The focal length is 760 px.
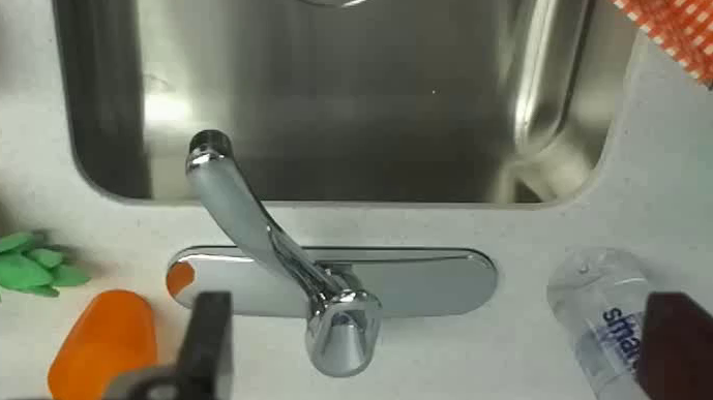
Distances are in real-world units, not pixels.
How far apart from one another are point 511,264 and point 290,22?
0.272 metres

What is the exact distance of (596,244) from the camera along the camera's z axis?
1.988ft

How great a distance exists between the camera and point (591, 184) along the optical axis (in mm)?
579

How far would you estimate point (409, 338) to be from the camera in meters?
0.638

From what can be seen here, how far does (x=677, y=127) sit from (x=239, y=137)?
35.3cm

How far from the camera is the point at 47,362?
61.2 centimetres

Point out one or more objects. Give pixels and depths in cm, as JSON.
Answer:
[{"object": "faucet", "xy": [255, 218], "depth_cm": 40.3}, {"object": "sink", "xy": [428, 74], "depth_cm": 68.1}]

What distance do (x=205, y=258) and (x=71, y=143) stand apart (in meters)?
0.129

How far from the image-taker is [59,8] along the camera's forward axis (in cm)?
48.0

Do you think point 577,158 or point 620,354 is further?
point 577,158

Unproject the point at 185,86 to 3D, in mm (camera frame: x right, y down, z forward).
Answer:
(-149, -99, 654)

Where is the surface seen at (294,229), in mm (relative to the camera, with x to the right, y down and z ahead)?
(-48, 23, 570)

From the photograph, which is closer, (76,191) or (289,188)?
(76,191)

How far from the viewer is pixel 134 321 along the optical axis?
551 mm

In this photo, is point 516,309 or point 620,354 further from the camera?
point 516,309

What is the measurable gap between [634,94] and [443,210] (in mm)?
152

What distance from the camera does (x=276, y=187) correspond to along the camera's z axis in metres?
0.668

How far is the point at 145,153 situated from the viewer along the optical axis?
25.65 inches
